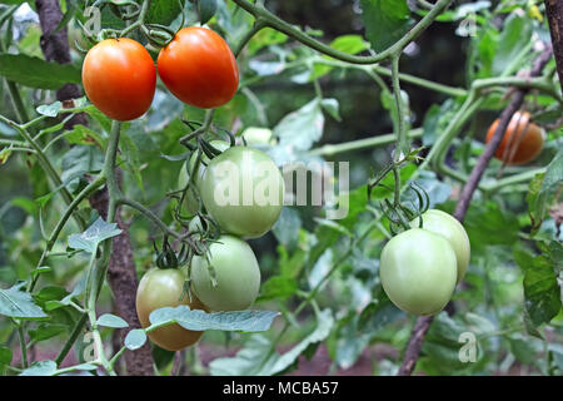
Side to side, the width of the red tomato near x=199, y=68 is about 0.055 m.
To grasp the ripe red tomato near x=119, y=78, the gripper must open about 0.048 m.
